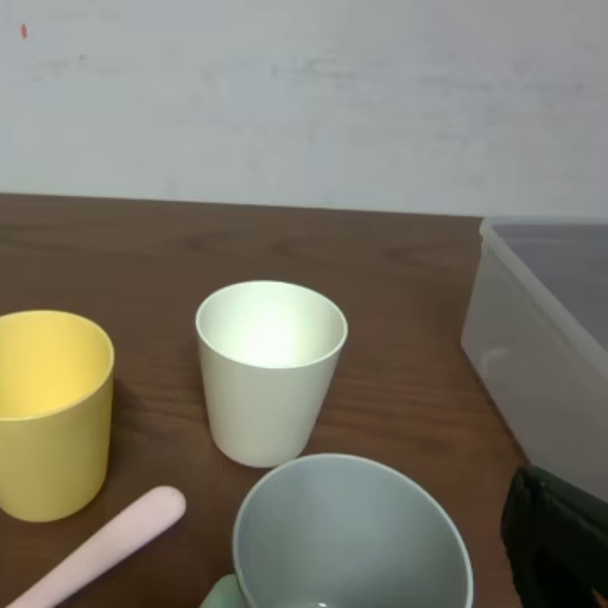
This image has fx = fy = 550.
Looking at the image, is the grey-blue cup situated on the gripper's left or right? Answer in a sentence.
I'm going with right.
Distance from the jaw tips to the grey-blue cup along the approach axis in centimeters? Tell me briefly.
Roughly 8.5 cm.
